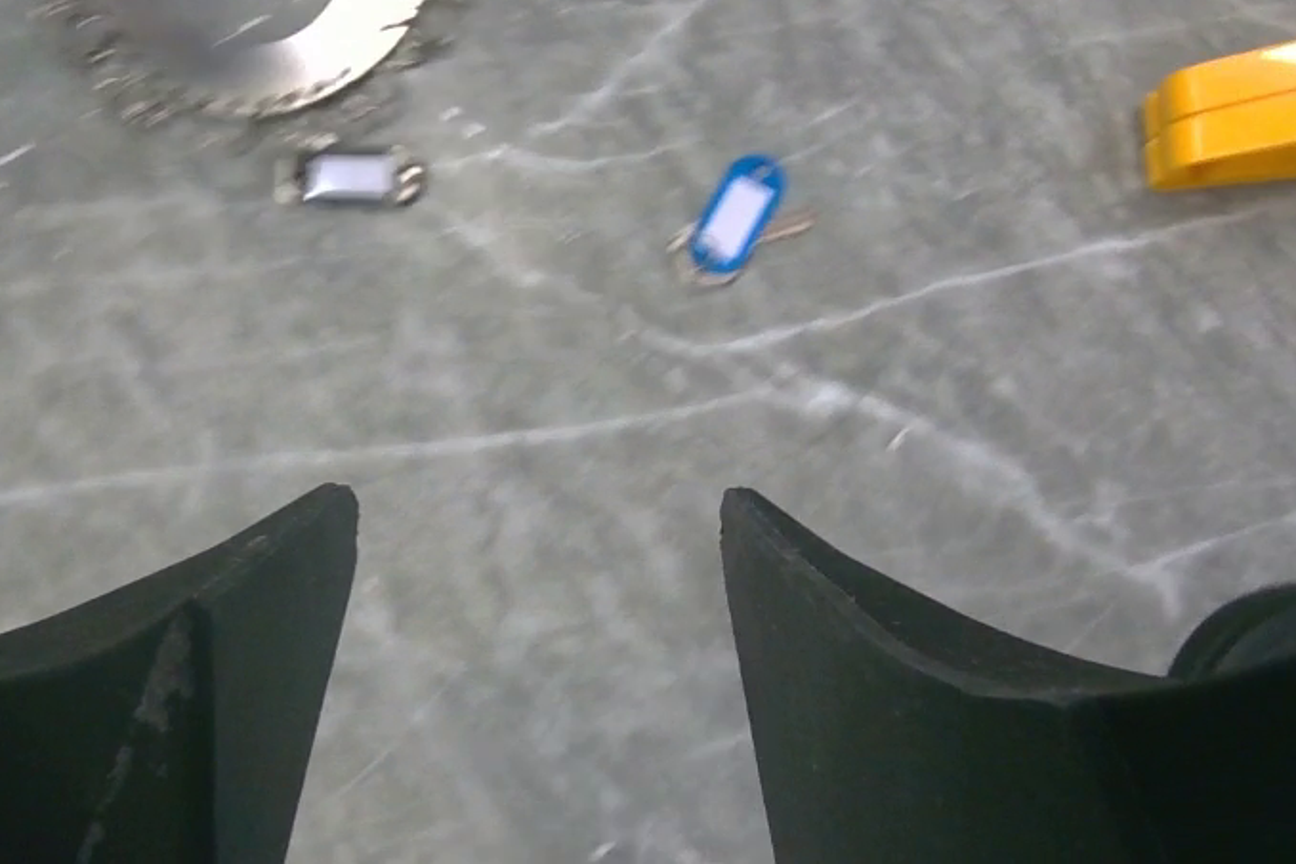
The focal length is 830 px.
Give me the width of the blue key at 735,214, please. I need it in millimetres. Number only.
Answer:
24
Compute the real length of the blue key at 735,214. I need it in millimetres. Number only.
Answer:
51
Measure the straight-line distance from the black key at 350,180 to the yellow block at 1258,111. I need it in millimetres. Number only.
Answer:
308
